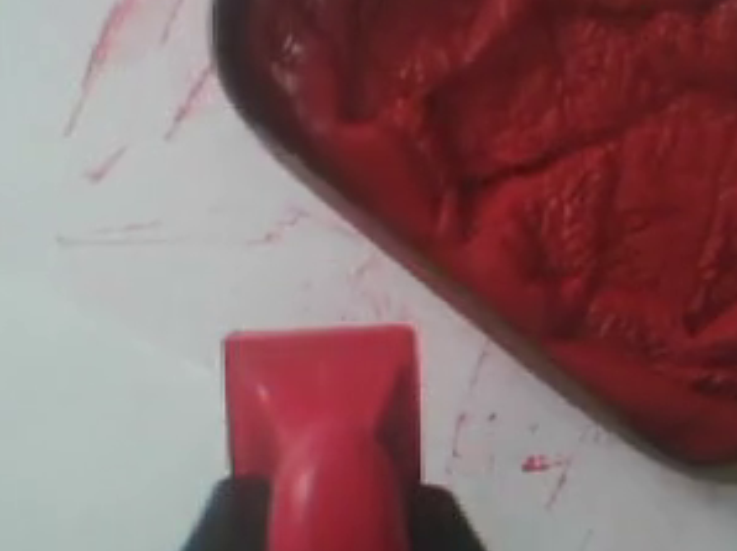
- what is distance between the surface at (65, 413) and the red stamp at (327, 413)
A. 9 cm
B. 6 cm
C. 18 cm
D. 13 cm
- D. 13 cm
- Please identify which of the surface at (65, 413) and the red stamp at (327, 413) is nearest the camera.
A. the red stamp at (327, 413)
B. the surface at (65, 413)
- A. the red stamp at (327, 413)
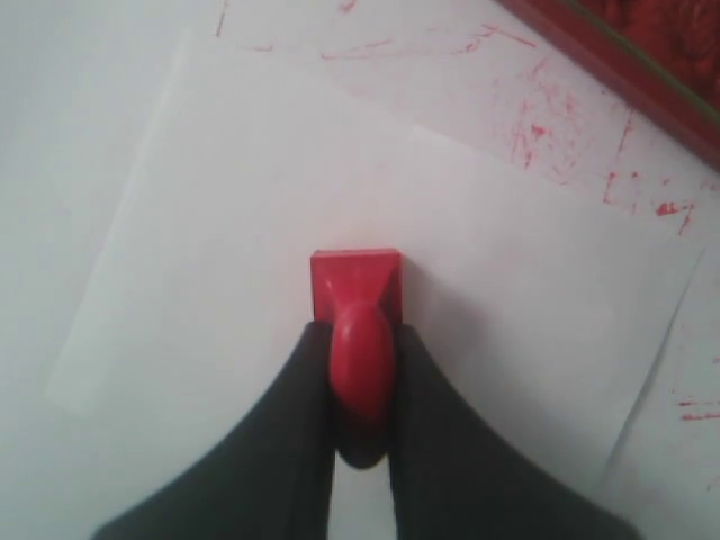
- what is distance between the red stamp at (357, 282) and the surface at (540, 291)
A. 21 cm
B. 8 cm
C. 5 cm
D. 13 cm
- C. 5 cm
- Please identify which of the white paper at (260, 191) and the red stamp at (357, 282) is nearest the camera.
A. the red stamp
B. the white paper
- A. the red stamp
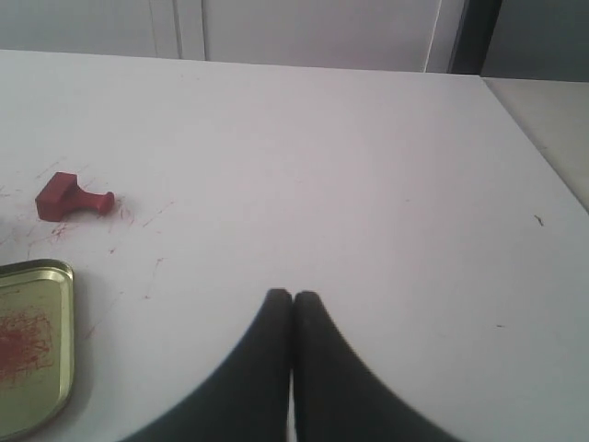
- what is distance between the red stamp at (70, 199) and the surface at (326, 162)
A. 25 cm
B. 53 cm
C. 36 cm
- A. 25 cm
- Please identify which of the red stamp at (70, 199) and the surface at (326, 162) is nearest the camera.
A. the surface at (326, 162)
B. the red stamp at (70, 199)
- B. the red stamp at (70, 199)
